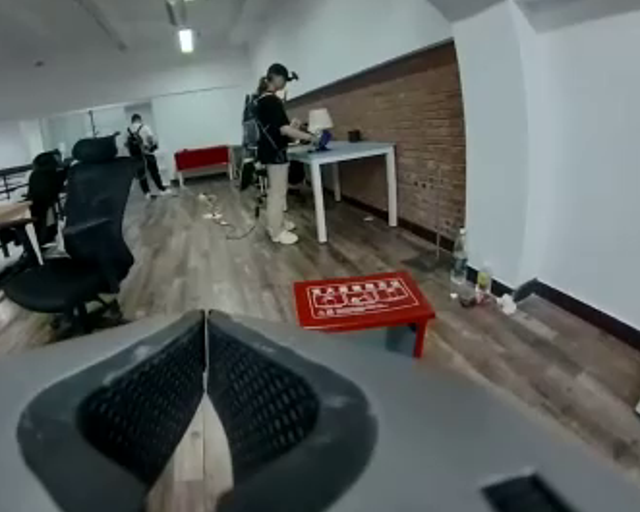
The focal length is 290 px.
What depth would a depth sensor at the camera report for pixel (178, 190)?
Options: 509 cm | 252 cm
509 cm
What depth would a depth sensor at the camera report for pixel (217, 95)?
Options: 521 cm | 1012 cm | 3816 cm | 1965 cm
521 cm
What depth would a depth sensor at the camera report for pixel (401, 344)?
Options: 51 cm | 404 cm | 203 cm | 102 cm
102 cm
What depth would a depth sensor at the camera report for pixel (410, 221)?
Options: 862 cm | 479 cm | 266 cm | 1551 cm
266 cm
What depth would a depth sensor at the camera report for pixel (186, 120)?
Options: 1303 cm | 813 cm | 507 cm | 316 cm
507 cm
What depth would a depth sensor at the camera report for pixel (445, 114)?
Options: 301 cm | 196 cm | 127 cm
196 cm
